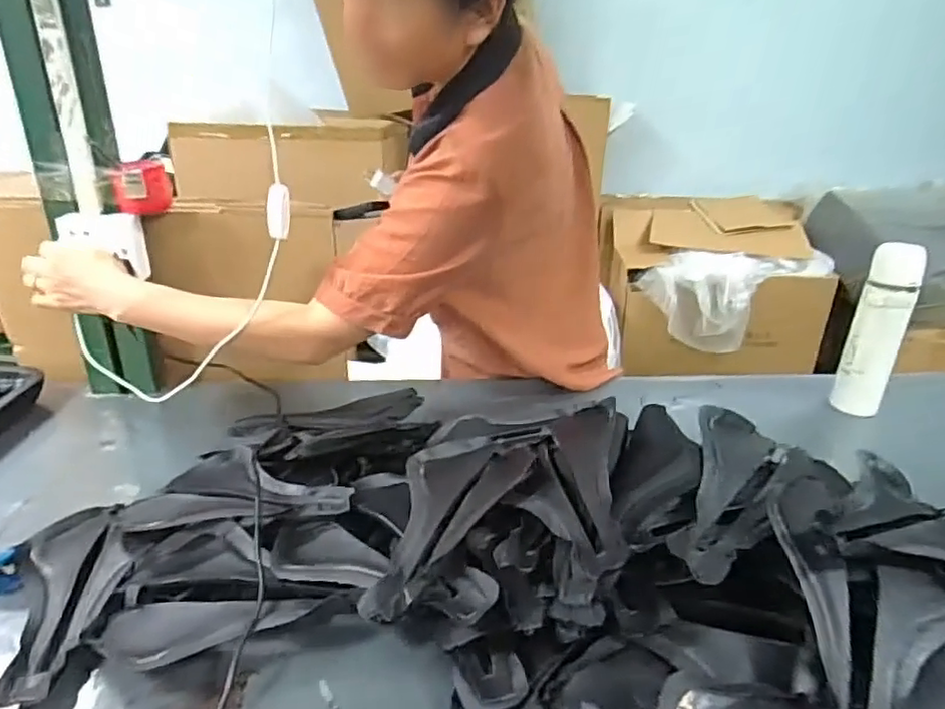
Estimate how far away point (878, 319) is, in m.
0.908
